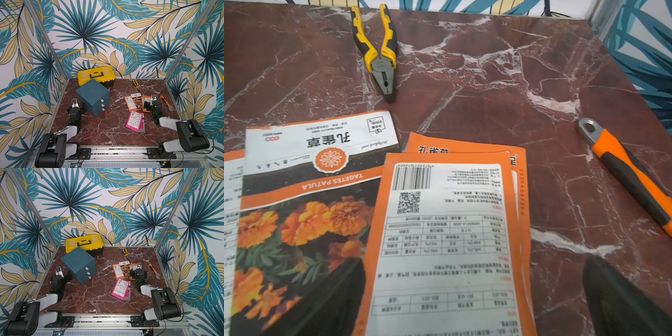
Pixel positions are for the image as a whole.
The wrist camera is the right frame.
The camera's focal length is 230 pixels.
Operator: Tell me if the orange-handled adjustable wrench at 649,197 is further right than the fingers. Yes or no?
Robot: Yes.
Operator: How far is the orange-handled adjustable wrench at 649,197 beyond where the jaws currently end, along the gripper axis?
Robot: 99 millimetres.
